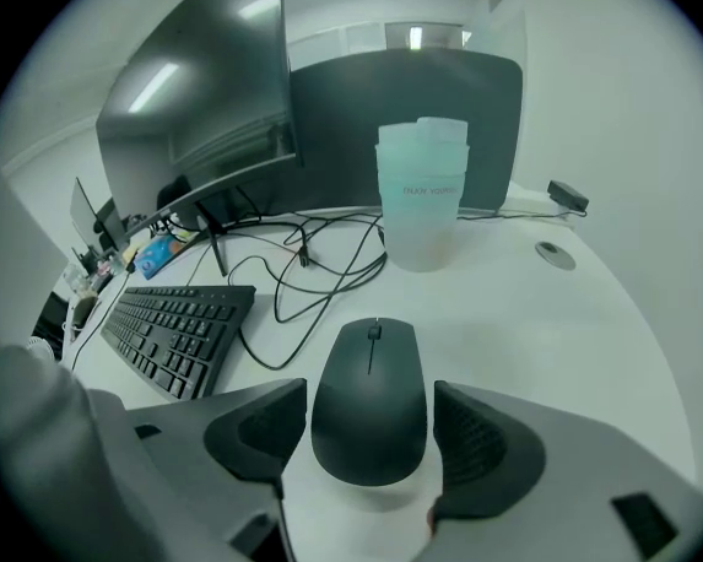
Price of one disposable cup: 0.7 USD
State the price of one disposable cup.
One disposable cup costs 0.7 USD.
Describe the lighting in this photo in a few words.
Bright indoor light, greenish tint
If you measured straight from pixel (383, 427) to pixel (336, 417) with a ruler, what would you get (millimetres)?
25 mm.
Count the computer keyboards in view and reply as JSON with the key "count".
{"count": 1}
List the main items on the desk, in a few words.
Keyboard, mouse, cup, monitor, cables
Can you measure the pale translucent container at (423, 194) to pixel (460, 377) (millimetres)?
147 mm.
